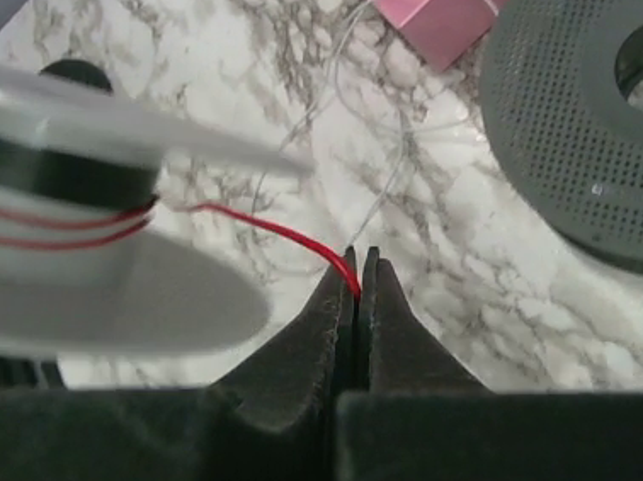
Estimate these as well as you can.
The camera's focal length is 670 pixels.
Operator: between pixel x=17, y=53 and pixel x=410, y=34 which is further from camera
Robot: pixel x=17, y=53
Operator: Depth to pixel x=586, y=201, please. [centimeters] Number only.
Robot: 32.1
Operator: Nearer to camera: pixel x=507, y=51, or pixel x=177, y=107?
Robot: pixel x=507, y=51
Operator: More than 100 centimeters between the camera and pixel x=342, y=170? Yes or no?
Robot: No
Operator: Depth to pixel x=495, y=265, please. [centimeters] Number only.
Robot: 40.5
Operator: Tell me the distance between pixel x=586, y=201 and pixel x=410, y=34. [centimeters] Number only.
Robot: 15.1
